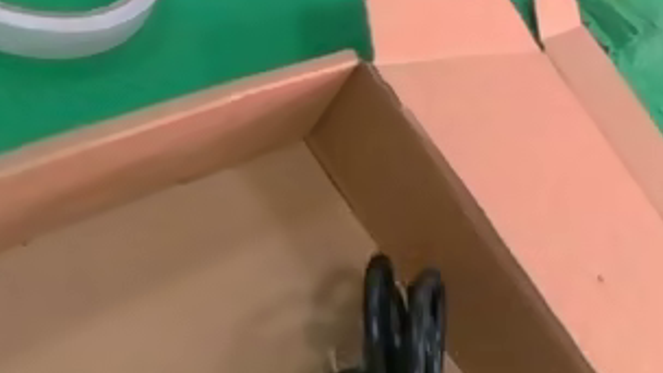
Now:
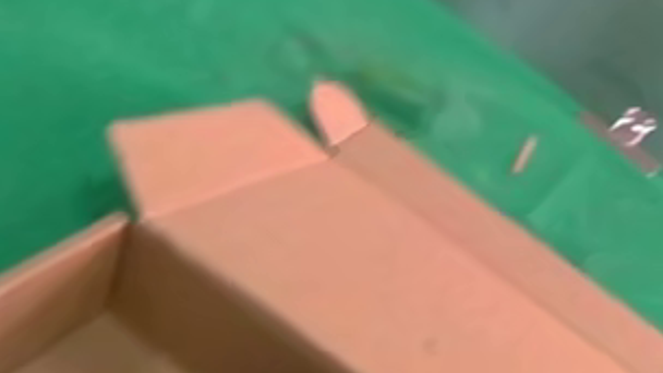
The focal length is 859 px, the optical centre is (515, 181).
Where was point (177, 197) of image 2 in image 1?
[404, 50]
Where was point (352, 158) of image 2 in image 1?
[558, 58]
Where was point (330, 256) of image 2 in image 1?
[526, 156]
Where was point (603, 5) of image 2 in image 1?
out of view
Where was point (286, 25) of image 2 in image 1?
out of view
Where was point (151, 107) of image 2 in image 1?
out of view
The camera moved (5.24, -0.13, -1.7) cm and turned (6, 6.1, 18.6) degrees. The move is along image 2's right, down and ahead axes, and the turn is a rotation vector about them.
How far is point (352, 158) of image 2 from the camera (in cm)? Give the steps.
Same point in image 1: (558, 58)
Lens distortion: small
Corrected for the turn = (558, 58) rotated by (-6, -6.1, -18.6) degrees = (441, 155)
Parallax in x = 441 - 352 = 89 px
Pixels from centre = 441 - 515 = -74 px
Depth = (focal length * move right - pixels from centre * move ahead) / parallax = (859 * 5.24 - (-74) * (-1.7)) / 89 = (4501.16 - 125.8) / 89 = 4375.36 / 89 = 49.2 cm
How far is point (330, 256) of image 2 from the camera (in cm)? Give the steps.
Same point in image 1: (526, 156)
Lens distortion: small
Corrected for the turn = (526, 156) rotated by (-6, -6.1, -18.6) degrees = (442, 257)
Parallax in x = 442 - 330 = 112 px
Pixels from centre = 442 - 515 = -73 px
Depth = (focal length * move right - pixels from centre * move ahead) / parallax = (859 * 5.24 - (-73) * (-1.7)) / 112 = (4501.16 - 124.1) / 112 = 4377.06 / 112 = 39.1 cm
